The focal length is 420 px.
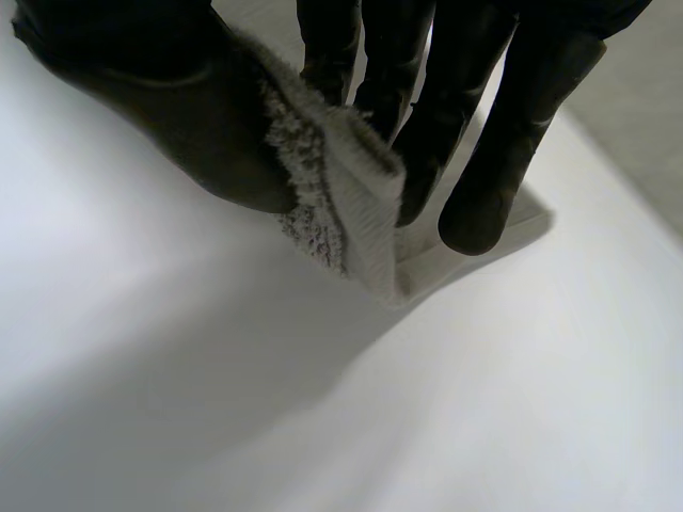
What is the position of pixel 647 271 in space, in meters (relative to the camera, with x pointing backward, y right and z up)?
(-0.483, 0.359, -0.022)

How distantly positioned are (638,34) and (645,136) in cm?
12.7

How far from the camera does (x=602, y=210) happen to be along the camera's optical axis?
20.30 inches

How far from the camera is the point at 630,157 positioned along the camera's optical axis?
574 millimetres

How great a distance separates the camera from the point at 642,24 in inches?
20.36

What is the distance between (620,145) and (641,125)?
1.35 inches

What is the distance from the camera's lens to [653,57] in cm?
52.1

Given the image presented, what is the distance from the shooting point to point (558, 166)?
0.53 metres

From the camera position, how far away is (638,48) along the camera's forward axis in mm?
528

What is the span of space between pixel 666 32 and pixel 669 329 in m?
0.36

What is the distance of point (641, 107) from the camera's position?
1.791ft

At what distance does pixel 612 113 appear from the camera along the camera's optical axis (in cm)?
57.0

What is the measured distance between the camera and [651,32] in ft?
1.69

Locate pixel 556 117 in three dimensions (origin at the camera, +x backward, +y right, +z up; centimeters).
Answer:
(-59.5, 31.2, 19.2)

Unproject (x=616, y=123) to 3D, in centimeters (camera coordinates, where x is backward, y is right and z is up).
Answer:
(-57.1, 38.2, 17.8)
